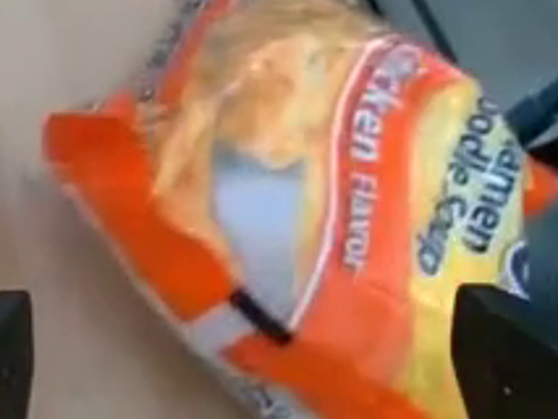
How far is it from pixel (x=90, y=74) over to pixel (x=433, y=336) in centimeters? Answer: roughly 10.1 cm
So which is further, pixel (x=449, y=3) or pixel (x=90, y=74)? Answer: pixel (x=449, y=3)
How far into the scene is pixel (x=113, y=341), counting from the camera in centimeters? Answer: roughly 16.9 cm
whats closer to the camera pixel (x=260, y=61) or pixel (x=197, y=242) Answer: pixel (x=197, y=242)
